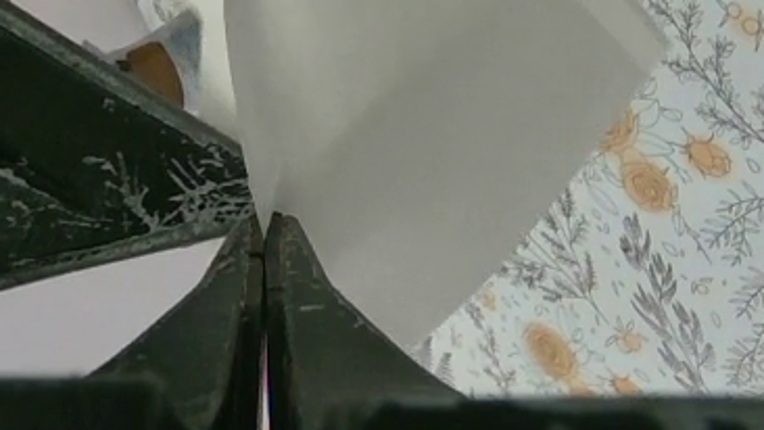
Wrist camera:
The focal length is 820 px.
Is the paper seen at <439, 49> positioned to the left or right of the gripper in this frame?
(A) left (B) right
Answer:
B
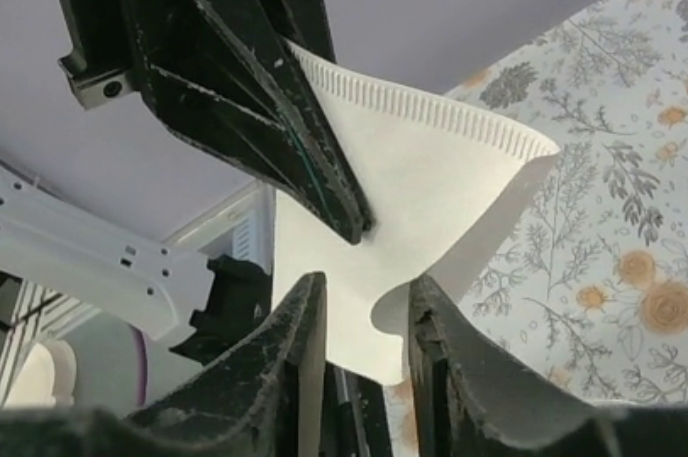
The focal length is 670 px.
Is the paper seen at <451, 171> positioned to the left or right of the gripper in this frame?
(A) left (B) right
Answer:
B
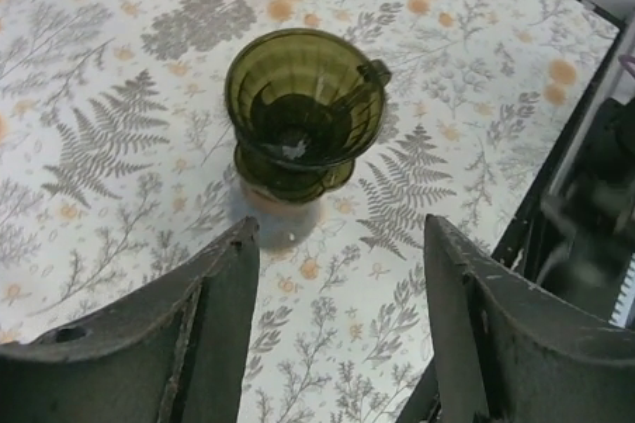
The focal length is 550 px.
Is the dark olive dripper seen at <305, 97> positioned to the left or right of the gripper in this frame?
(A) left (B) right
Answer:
A
